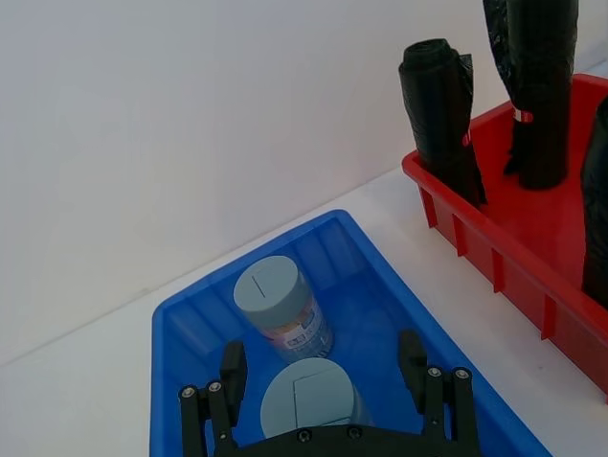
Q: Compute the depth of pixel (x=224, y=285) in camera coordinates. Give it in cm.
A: 31.2 cm
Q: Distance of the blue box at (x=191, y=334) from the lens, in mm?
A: 321 mm
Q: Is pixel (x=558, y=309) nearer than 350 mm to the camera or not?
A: Yes
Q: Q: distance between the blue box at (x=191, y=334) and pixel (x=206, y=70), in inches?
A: 9.3 in
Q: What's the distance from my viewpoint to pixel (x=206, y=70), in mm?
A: 345 mm
